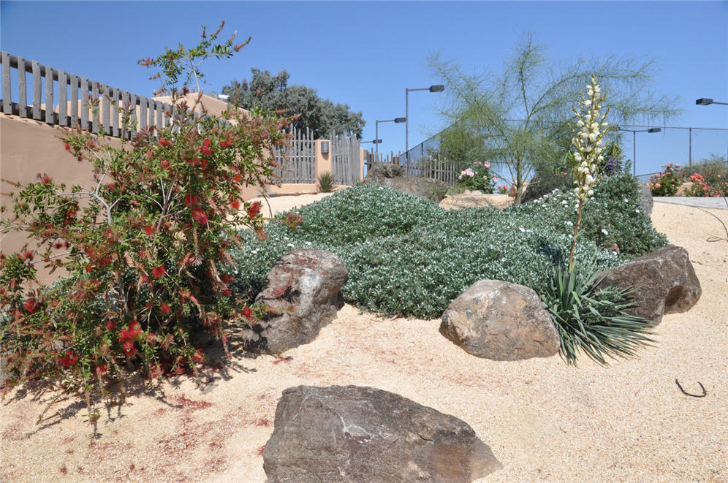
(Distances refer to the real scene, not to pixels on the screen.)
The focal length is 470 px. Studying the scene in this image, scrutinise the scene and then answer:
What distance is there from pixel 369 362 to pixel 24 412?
277 centimetres

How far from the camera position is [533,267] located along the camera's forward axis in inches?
220

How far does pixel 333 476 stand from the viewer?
265 centimetres

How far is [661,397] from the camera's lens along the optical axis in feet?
12.7

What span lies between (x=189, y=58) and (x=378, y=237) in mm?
4172

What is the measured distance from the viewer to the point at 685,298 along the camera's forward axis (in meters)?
5.61

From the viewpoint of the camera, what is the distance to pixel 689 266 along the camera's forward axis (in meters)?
5.63

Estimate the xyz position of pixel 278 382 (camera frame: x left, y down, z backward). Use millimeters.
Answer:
(727, 1204, -4016)

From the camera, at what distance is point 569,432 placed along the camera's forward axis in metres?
3.36

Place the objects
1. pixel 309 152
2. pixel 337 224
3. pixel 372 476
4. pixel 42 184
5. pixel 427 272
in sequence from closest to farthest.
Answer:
pixel 372 476 < pixel 42 184 < pixel 427 272 < pixel 337 224 < pixel 309 152

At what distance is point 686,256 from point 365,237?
435 centimetres

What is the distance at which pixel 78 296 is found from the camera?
3.28 m

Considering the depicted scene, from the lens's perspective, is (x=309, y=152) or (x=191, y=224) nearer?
(x=191, y=224)

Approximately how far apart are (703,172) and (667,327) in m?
18.3

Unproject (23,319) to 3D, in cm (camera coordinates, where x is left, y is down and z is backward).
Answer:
(268, 62, -370)

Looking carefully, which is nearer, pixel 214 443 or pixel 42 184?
pixel 214 443

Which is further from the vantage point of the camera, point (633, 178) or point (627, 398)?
point (633, 178)

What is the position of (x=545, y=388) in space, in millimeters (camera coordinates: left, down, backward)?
(-1541, 1246, -3990)

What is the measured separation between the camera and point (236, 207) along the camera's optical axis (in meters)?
3.80

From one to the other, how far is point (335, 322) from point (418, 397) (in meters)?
1.73

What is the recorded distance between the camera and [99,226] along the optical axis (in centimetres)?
362

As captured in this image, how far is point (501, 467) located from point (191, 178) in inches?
116

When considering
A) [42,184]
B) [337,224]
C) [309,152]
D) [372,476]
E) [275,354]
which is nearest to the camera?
[372,476]
